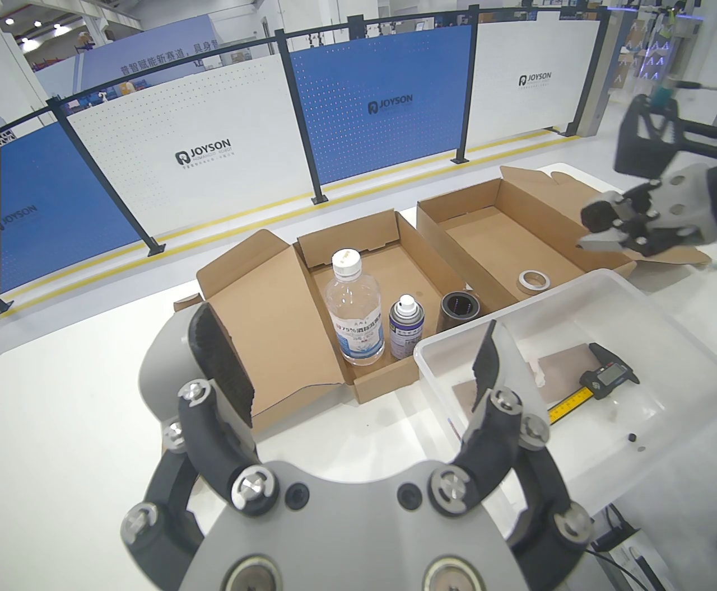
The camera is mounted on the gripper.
The camera is separated from the small spray can at pixel column 404, row 327 by 13 inches.
The distance of the black cylinder at pixel column 456, row 310 from the yellow-and-black caliper at pixel column 599, row 380 is about 8 inches.
The Euclidean distance from the small spray can at pixel column 404, row 327 to the spot at pixel column 315, row 269 measures 11 inches.
The distance separating the spot at pixel column 211, row 524 and the spot at pixel column 528, row 188 is roughly 31 inches.
